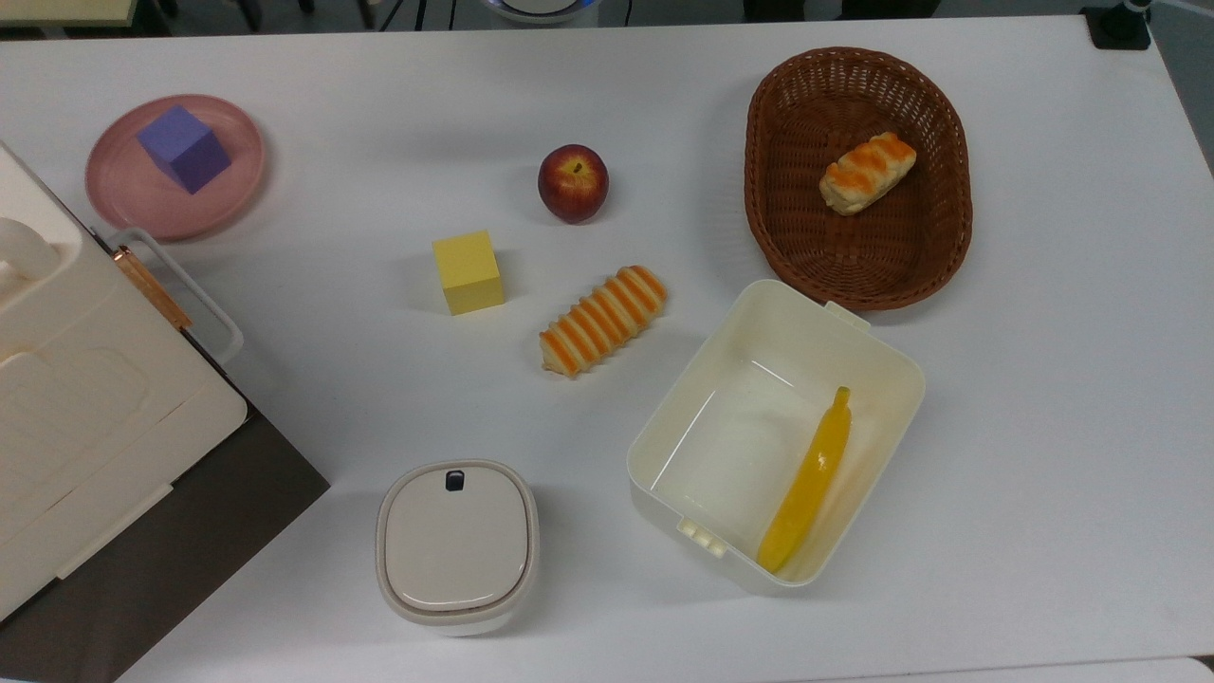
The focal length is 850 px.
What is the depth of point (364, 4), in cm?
66.3
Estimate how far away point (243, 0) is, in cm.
65.3
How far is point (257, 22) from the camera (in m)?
0.680
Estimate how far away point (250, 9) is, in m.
0.668
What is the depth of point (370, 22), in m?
0.681
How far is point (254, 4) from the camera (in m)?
0.674
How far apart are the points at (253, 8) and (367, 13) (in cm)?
9.1
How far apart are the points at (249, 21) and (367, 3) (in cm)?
9.7
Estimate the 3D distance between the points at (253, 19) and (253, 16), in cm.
0.2
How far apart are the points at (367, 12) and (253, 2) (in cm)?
9.2
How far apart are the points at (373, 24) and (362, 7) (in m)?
0.021
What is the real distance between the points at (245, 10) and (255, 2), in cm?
2.0
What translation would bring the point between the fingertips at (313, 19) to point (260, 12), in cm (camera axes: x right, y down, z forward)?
-4.2, -0.4, -0.3
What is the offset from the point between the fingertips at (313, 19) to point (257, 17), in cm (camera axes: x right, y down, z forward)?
-4.1, 0.2, -1.0
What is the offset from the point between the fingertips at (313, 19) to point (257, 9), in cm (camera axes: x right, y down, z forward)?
-4.2, -0.5, -1.0
